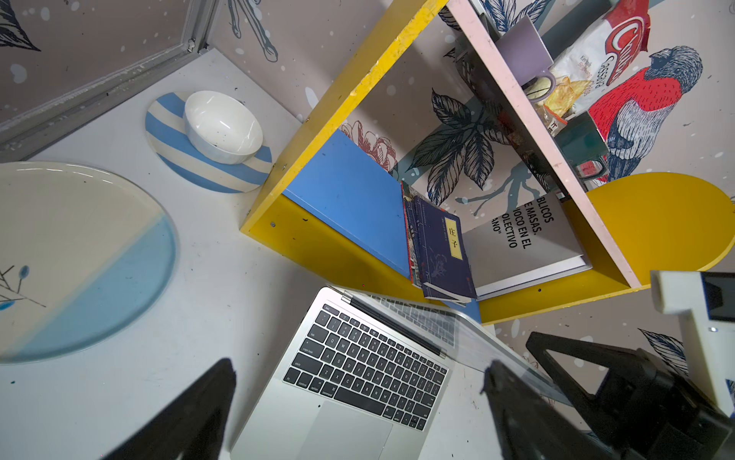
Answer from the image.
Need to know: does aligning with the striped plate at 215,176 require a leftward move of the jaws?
Yes.
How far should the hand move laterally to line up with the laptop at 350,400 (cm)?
Close to 1.7 cm left.
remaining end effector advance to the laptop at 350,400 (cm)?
I'd say 15.6 cm.
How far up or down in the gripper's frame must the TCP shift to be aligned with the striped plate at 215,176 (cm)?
The gripper should go 4.3 cm down.
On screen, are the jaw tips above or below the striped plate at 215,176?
In the image, the jaw tips are below the striped plate at 215,176.
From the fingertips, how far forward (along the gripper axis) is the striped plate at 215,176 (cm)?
36.8 cm or so.
